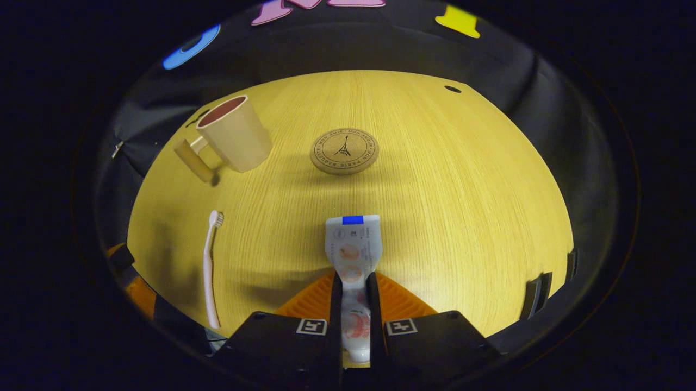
Moving the center of a region of interest from the white toothpaste tube near [354, 237] over to the toothbrush near [216, 216], is the horizontal move to the left or right? -> left
Assuming grippers parked at each side edge of the image and the closer one picks things up, will the right gripper pick up the cup near [232, 132]? -> no
Would cropping away the left half of the photo leave the toothbrush near [216, 216] in it? -> no
From the camera's perspective, is 'to the left of the cup near [232, 132]' a wrong description of where the white toothpaste tube near [354, 237] is? -> yes
